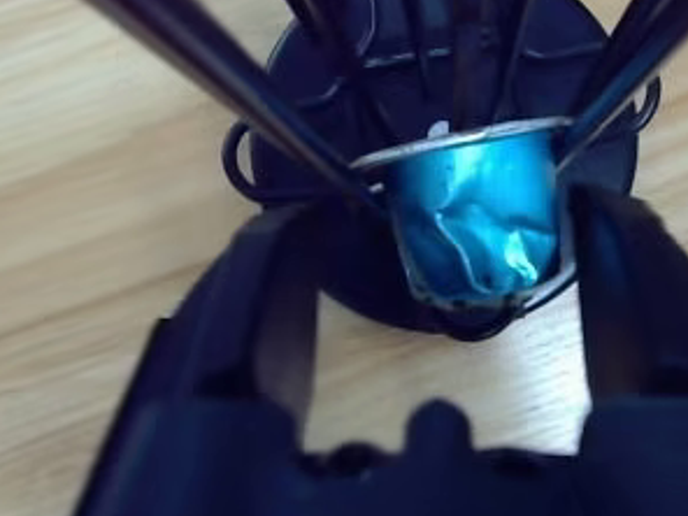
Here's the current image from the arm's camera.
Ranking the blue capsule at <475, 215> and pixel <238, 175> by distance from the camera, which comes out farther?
pixel <238, 175>
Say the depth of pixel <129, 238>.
about 215 mm
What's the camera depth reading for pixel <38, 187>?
about 219 mm
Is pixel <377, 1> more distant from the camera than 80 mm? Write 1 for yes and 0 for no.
1
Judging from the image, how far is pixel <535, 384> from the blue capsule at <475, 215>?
about 96 mm
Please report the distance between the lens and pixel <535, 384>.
about 195 mm
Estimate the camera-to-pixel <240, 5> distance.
about 212 mm
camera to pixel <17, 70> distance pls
about 222 mm
